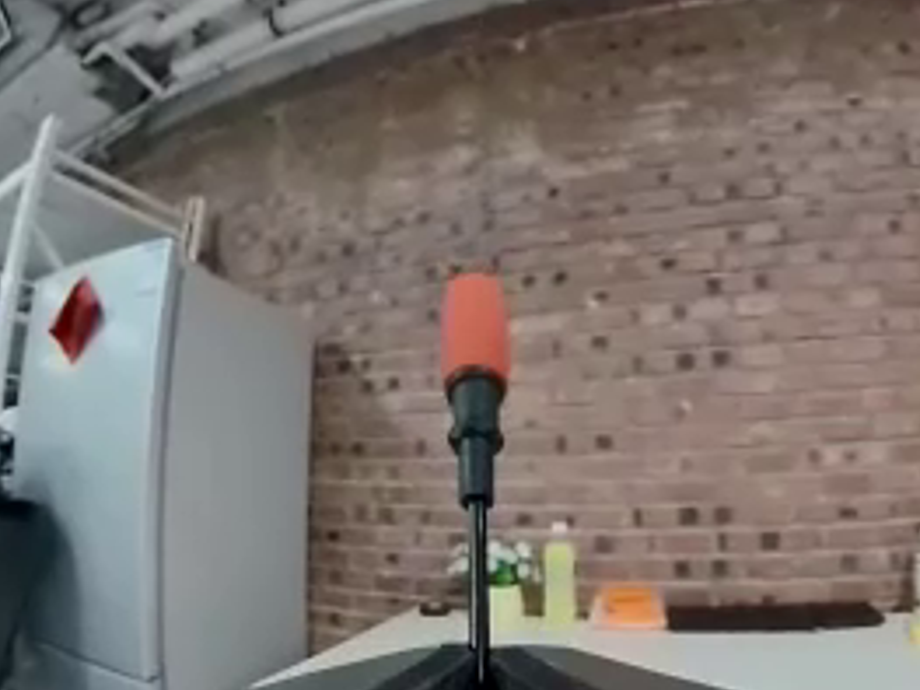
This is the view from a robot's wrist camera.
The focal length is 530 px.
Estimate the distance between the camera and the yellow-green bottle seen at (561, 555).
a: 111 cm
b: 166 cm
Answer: a
